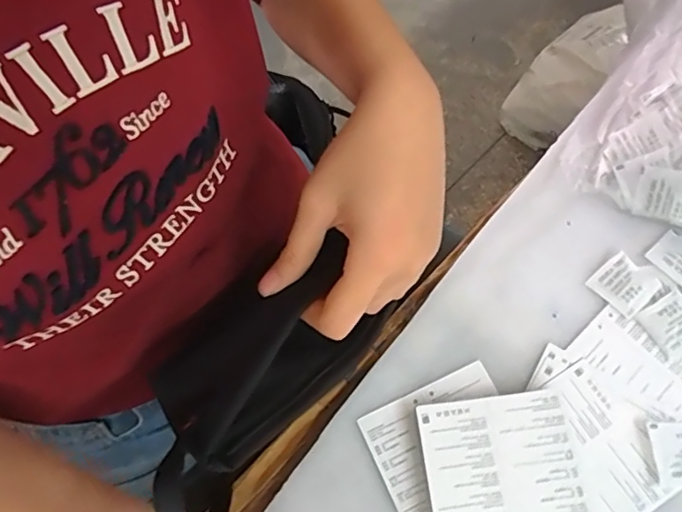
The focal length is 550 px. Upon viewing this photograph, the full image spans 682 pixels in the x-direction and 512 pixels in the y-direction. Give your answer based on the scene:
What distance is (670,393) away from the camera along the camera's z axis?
0.391m

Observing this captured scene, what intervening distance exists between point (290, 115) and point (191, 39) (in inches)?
9.34

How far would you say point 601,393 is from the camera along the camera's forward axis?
15.37 inches

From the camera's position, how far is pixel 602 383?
39.4 cm

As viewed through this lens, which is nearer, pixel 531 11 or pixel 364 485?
pixel 364 485

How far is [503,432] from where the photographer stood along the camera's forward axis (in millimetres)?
367

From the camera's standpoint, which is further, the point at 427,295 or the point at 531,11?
the point at 531,11

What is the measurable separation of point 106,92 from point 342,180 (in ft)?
0.360

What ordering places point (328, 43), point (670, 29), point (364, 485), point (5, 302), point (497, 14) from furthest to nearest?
point (497, 14) → point (670, 29) → point (364, 485) → point (328, 43) → point (5, 302)

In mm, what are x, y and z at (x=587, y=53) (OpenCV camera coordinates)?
(531, -438, 1168)

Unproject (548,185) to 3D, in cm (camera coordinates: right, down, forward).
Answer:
(17.5, -5.9, 45.9)

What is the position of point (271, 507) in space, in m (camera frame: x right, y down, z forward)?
(-0.046, 0.168, 0.370)

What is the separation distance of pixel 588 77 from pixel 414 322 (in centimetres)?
97.3

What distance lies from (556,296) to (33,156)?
0.358 metres

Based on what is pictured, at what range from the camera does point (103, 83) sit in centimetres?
23.3

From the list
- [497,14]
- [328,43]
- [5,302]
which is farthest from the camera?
[497,14]

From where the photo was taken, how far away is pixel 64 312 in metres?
0.267

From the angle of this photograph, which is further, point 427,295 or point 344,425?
point 427,295

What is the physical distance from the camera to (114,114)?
9.49 inches

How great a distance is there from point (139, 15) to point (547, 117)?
117.5 centimetres

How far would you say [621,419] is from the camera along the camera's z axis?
382 millimetres

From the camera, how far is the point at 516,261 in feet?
1.418

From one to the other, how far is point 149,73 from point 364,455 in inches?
10.78
